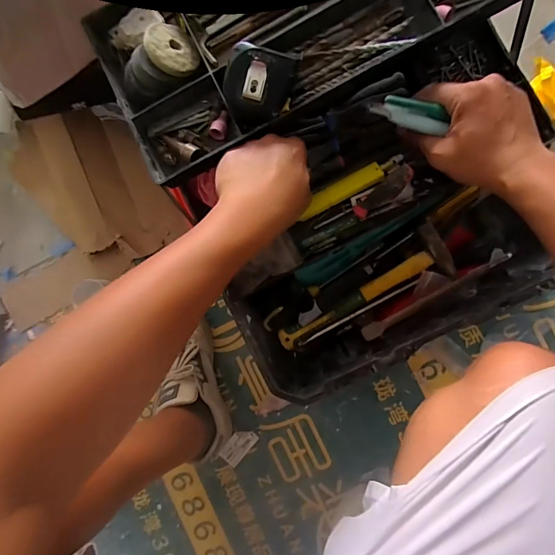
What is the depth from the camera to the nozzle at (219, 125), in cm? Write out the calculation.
Edges: (223, 110), (218, 140)
Real size across the line of sight ≈ 3.4 cm
Size in pixels = √((223 − 218)² + (140 − 110)²) = 30 px
Focal length ≈ 360 px
Depth = focal length × real size / size in pixels = 360 × 3.4 / 30 = 40.8 cm
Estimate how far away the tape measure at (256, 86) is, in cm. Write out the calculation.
Edges: (267, 48), (245, 131)
Real size across the line of sight ≈ 8.6 cm
Size in pixels = √((267 − 245)² + (131 − 48)²) = 86 px
Depth = focal length × real size / size in pixels = 360 × 8.6 / 86 = 36.0 cm
